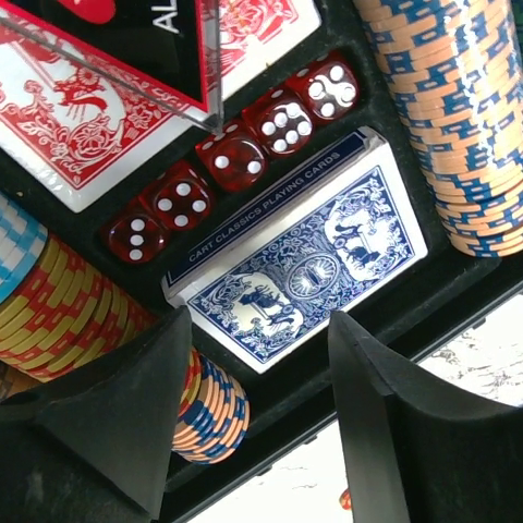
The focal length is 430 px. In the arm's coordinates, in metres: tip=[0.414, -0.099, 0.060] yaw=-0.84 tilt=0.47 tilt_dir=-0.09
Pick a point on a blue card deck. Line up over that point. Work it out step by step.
Blue card deck: pixel (302, 267)
Where the gripper would land: (250, 304)
Error right in the image ~ 0.019 m
Error up in the image ~ 0.012 m
Image right, in the arm's axes = (cos(yaw), sin(yaw)) = (cos(-0.84), sin(-0.84)) = (0.667, -0.745)
Image up, in the arm's axes = (-sin(yaw), cos(yaw)) = (0.745, 0.667)
Move = error right * image right + error up * image up = 0.019 * (0.667, -0.745) + 0.012 * (0.745, 0.667) = (0.022, -0.006) m
New position = tip + move = (0.414, -0.099) + (0.022, -0.006) = (0.436, -0.105) m
Distance to move = sqrt(0.022**2 + (-0.006)**2) = 0.023 m
Lined up to begin with (within 0.02 m)? 0.023 >= 0.02, so no
